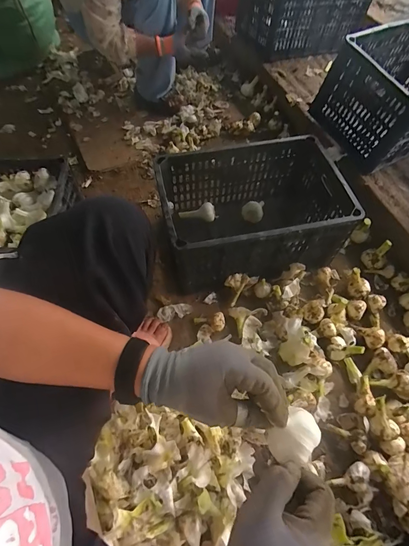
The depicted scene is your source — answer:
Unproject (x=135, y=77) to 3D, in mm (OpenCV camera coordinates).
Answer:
(-325, -919, 1401)

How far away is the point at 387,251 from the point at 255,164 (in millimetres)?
454

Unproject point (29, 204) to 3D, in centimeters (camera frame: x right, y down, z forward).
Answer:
(-43.0, -16.8, 73.5)

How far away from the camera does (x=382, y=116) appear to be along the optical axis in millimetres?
846

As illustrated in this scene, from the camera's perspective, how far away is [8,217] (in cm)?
69.9

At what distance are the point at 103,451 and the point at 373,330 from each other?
26.51 inches

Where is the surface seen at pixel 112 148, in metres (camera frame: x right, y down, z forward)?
(-0.366, -0.497, 1.189)

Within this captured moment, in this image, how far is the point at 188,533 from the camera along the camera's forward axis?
1.790ft

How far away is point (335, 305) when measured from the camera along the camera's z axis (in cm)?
79.8

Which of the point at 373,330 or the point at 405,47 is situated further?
the point at 405,47

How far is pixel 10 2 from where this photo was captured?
4.816 feet

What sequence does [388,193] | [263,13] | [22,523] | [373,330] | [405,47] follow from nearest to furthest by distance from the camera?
1. [22,523]
2. [373,330]
3. [388,193]
4. [405,47]
5. [263,13]

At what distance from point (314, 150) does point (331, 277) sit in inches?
14.51

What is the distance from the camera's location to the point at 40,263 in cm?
38.3

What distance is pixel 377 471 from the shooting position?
0.616 metres

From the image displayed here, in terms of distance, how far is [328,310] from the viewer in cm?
80.5

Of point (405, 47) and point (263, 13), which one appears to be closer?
point (405, 47)

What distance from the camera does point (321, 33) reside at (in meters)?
1.402

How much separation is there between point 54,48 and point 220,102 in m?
0.990

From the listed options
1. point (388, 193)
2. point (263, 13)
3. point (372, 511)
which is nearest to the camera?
point (372, 511)

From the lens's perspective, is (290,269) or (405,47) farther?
(405,47)

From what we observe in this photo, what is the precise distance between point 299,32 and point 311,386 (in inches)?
59.46

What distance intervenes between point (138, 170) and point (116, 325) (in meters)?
0.869
